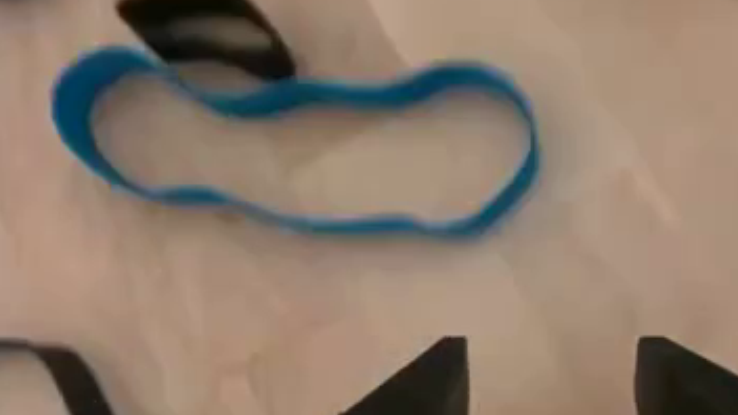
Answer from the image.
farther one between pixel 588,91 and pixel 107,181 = Pixel 107,181.
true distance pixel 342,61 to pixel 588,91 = 7.6 centimeters.
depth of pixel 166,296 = 21.8 centimeters.
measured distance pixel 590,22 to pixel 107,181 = 15.7 centimeters.
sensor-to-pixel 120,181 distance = 23.1 centimeters.
